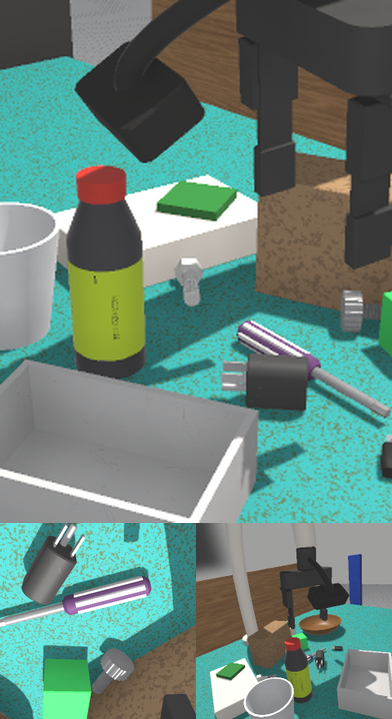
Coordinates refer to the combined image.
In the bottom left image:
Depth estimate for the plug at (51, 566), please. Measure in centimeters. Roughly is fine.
17 cm
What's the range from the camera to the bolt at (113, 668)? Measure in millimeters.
231 mm
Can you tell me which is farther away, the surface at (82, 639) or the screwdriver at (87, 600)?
The surface at (82, 639)
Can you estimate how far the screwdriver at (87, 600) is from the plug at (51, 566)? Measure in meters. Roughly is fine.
0.05 m
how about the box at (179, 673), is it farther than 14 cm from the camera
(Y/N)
Y
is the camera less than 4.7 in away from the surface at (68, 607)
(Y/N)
N
